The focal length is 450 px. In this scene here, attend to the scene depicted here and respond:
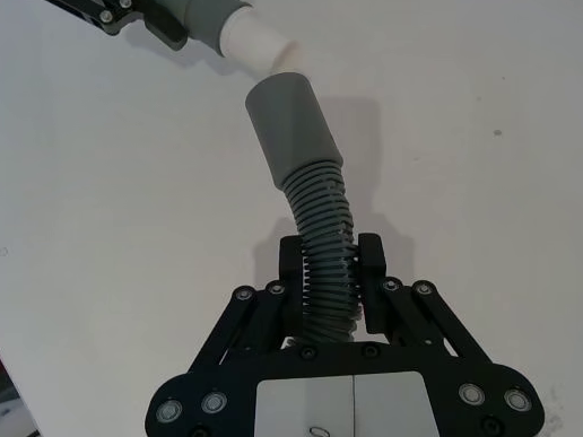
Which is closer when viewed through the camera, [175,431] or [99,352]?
[175,431]

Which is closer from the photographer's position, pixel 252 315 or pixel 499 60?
pixel 252 315

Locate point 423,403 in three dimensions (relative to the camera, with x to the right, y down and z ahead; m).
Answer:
(0.030, 0.042, 0.100)

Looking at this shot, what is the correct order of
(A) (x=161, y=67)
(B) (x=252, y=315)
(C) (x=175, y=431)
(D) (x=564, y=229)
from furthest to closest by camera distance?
(A) (x=161, y=67) > (D) (x=564, y=229) > (B) (x=252, y=315) > (C) (x=175, y=431)

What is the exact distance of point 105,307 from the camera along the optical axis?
0.864 feet

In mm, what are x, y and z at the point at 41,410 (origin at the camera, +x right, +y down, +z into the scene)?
(-132, 101, 243)

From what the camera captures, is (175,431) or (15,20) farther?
(15,20)

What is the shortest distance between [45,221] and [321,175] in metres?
0.201

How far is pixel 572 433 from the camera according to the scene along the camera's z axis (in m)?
0.221

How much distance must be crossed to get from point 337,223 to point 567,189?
18.1 centimetres

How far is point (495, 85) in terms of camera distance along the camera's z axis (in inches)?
11.24

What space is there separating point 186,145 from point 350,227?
16.4 centimetres

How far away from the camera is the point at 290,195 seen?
0.549 feet

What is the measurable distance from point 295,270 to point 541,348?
0.534 feet

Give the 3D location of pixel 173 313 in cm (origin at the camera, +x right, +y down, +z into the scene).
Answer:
(-6.7, 5.4, 26.0)

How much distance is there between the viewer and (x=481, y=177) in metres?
0.267

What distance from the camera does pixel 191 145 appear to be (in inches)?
11.44

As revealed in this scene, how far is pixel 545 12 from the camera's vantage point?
0.300 m

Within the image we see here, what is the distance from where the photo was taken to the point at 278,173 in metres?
0.169

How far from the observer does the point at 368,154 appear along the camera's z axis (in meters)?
0.279

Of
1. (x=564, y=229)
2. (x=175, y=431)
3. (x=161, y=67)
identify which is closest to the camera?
(x=175, y=431)

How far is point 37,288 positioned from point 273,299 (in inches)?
7.34

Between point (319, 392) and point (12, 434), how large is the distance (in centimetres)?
59.8
